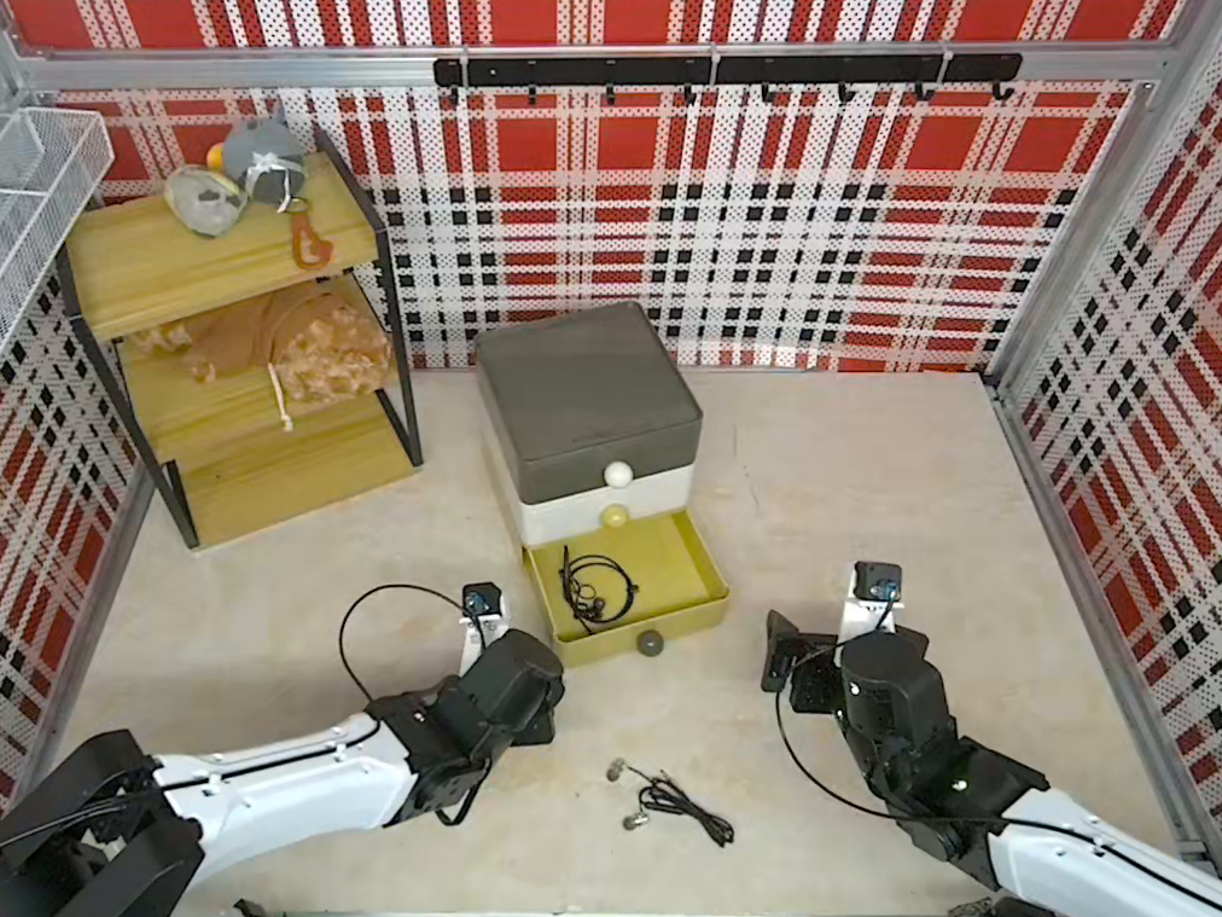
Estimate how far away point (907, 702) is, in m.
0.617
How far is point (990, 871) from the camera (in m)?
0.592
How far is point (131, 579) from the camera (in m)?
1.043
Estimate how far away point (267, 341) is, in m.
0.910
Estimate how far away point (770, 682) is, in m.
0.793
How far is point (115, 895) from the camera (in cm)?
42.7
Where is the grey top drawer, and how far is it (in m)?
(585, 396), 0.926 m
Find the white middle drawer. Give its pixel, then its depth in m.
(568, 510), 0.929 m
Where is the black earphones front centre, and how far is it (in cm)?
(661, 794), 86.7 cm
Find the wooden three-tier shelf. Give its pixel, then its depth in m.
(248, 321), 0.913 m
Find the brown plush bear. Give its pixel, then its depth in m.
(329, 340), 0.904 m
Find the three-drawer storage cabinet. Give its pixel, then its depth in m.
(597, 430), 0.894 m
